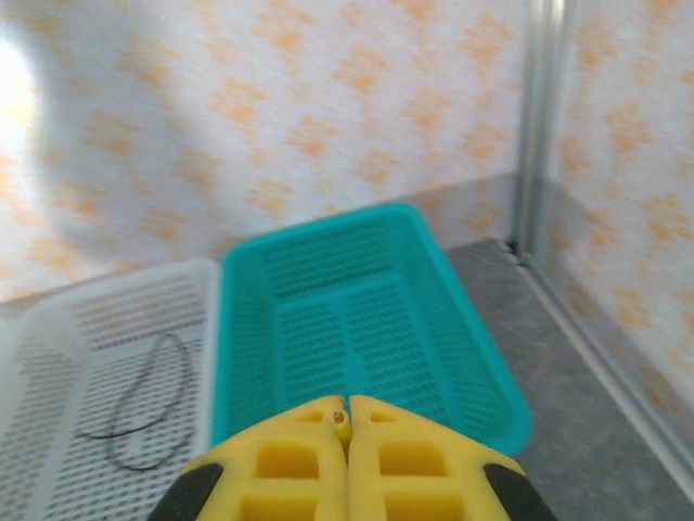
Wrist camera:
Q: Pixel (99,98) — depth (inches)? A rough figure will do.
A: Approximately 17in
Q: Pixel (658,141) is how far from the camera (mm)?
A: Approximately 374mm
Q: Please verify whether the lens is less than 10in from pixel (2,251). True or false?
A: False
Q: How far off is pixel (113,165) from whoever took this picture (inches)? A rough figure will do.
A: Approximately 19in
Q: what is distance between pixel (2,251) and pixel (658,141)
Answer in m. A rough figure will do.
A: Approximately 0.73m
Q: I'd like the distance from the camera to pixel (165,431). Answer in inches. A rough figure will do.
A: Approximately 19in
